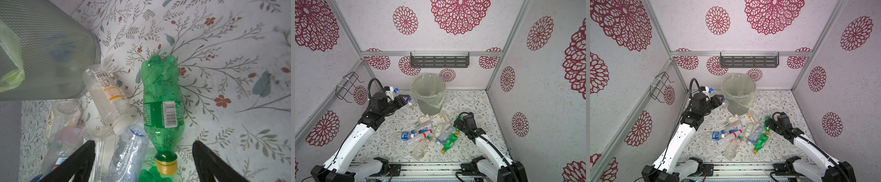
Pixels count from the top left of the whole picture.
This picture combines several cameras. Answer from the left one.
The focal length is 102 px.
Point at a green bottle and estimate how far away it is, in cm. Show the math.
Location: (162, 101)
Endpoints: (143, 116), (184, 113)
Apparent size = sqrt((184 - 143)**2 + (116 - 113)**2) = 41 px
True size ~ 5.8 cm
Distance = focal length * true size / apparent size = 102 * 5.8 / 41 = 14.4 cm
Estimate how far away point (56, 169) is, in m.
0.06
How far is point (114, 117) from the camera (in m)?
0.18
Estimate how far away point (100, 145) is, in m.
0.19
